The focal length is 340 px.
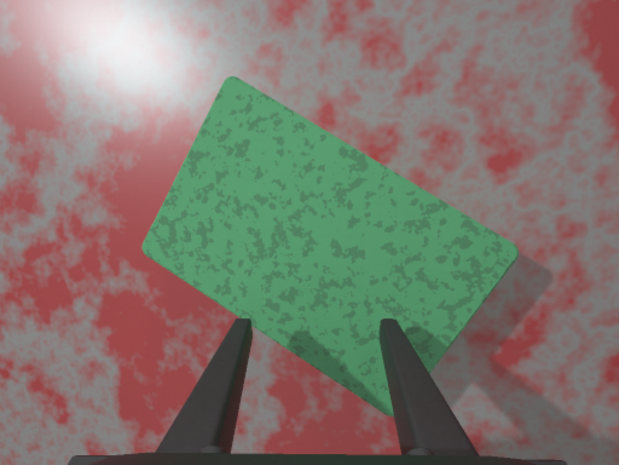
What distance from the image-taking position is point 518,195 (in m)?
0.13

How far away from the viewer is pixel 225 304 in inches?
5.03

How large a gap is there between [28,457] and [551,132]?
0.30 meters

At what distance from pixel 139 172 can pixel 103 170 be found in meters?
0.02

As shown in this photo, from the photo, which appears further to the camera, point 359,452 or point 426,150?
point 359,452

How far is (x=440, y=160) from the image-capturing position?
0.436 feet

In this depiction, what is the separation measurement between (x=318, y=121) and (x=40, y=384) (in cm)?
19.5

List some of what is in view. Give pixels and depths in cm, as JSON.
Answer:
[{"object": "sponge", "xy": [320, 242], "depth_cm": 11.9}]

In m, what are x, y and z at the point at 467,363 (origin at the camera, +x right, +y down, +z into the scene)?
(0.065, 0.054, 0.141)

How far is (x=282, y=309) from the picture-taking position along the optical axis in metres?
0.12

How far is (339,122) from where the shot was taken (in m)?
0.14

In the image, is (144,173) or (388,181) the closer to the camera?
(388,181)

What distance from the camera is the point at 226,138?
0.393ft

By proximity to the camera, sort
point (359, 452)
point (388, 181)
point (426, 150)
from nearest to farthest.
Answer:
point (388, 181), point (426, 150), point (359, 452)

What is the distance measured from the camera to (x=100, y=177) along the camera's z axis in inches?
6.22

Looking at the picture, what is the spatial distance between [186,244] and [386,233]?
0.07 meters

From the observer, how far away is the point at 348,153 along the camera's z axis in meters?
0.11

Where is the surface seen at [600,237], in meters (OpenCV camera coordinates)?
(0.109, 0.002, 0.127)
